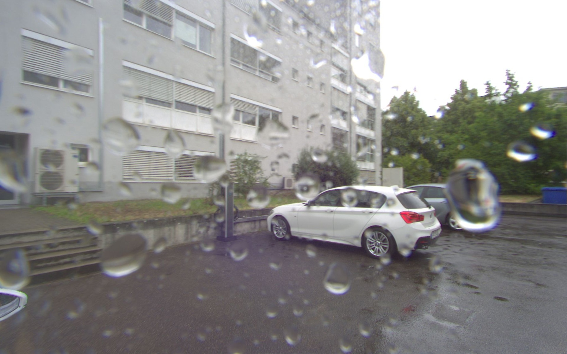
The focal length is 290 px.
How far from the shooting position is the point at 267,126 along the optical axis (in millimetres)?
19859

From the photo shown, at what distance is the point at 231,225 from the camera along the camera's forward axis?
748 centimetres

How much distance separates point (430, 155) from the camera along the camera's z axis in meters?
37.0

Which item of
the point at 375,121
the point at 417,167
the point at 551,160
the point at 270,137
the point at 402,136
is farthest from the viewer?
the point at 402,136

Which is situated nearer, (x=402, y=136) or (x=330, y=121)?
(x=330, y=121)

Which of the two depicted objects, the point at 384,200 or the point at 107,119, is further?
the point at 107,119

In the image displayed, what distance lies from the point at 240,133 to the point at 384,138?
2637 centimetres

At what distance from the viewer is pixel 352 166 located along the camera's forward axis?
1494 centimetres

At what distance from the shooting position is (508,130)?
19.8 meters

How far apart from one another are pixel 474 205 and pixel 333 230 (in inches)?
218

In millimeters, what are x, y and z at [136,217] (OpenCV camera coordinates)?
(-3396, 781, 6694)

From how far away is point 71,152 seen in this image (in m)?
9.30

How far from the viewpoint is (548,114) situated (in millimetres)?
18025

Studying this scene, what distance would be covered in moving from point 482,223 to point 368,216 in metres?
5.41

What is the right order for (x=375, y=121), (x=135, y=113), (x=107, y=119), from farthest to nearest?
(x=375, y=121) > (x=135, y=113) > (x=107, y=119)

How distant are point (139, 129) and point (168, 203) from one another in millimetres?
3735

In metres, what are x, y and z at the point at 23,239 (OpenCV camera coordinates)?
(-4.24, 0.90, 4.72)

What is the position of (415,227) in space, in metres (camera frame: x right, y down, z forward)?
(2.48, 0.83, 5.47)

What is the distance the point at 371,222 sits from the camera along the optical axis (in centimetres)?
589

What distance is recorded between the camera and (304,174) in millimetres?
14133

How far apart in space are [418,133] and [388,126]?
186 inches

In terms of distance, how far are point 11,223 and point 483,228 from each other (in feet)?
42.4

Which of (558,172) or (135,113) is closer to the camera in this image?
(135,113)
